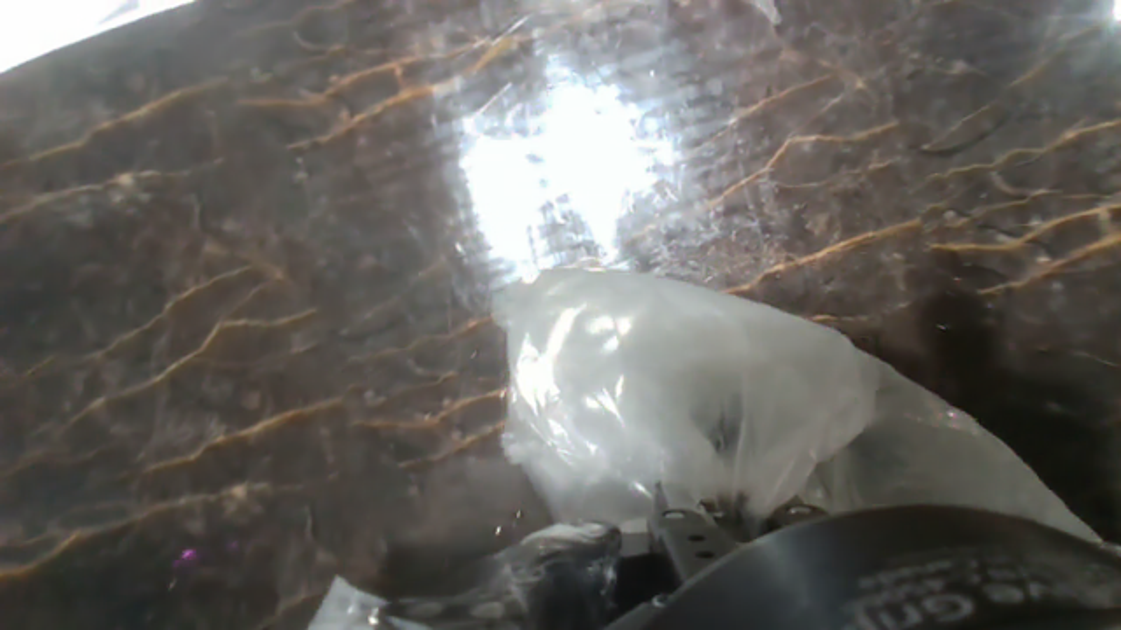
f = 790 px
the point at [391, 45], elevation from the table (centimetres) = 0.0
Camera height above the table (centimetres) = 34.0
